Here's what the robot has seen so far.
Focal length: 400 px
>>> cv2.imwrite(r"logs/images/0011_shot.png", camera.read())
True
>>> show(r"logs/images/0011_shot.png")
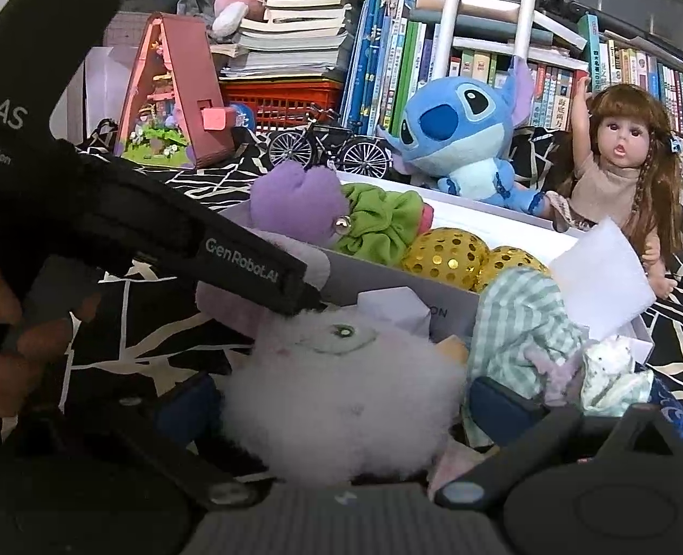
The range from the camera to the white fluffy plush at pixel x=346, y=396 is 13 cm.
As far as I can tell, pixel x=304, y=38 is 54 cm from the camera.
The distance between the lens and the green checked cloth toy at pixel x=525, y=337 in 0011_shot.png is 14 cm.
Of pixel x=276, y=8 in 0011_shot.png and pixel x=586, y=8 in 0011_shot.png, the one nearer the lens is pixel x=586, y=8 in 0011_shot.png.
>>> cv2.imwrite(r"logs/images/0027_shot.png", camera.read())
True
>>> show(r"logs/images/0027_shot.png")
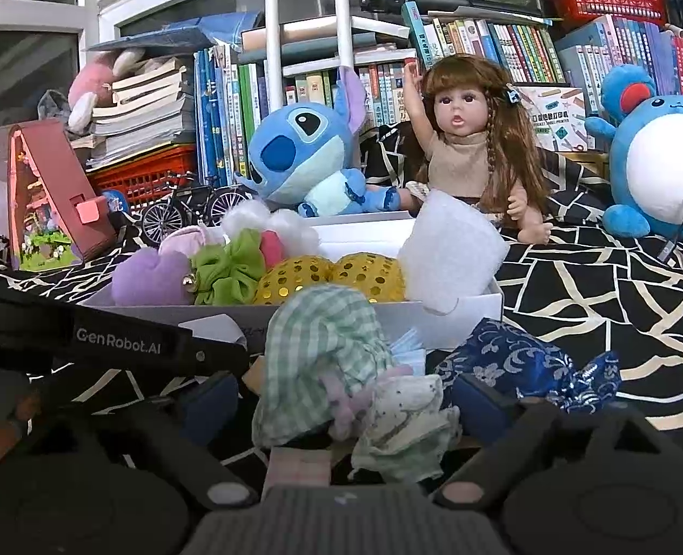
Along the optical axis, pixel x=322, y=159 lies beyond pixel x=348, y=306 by 31 cm.
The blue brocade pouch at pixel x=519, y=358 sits 17 cm from the camera.
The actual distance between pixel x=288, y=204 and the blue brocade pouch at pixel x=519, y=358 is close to 41 cm.
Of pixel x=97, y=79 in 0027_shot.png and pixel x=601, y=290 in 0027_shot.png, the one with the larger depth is pixel x=97, y=79 in 0027_shot.png.
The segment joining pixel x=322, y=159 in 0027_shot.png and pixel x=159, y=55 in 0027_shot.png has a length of 39 cm.
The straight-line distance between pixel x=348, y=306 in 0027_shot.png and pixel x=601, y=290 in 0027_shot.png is 23 cm.
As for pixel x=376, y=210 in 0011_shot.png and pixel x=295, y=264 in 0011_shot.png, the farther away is pixel x=376, y=210 in 0011_shot.png.
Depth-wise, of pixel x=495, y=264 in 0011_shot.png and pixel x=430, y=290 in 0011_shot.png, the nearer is pixel x=430, y=290 in 0011_shot.png.
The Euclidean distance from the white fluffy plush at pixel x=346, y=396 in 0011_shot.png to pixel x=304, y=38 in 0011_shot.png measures 58 cm.
